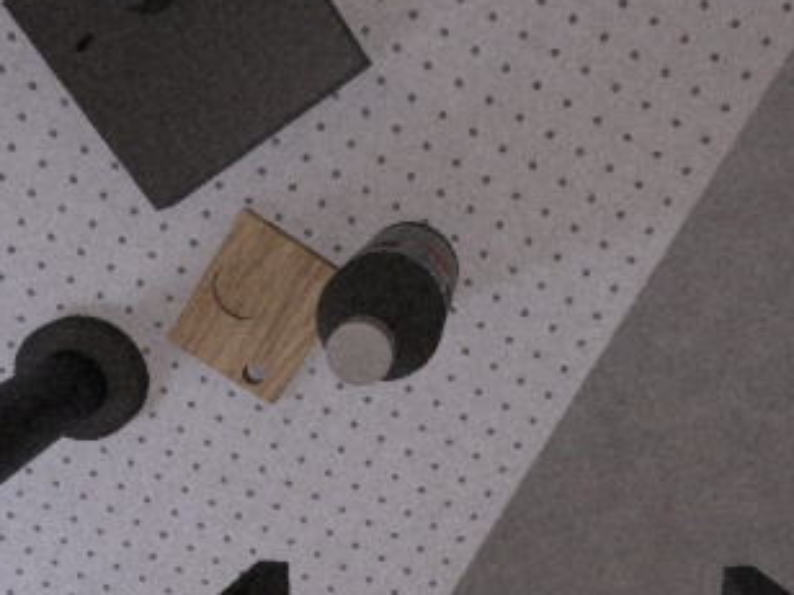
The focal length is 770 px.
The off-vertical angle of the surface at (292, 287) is 90°.
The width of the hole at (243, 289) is 4.3cm.
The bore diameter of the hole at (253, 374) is 1.6cm.
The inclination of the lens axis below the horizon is 74°.
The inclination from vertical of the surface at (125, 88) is 90°.
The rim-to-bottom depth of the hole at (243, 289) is 0.6cm.
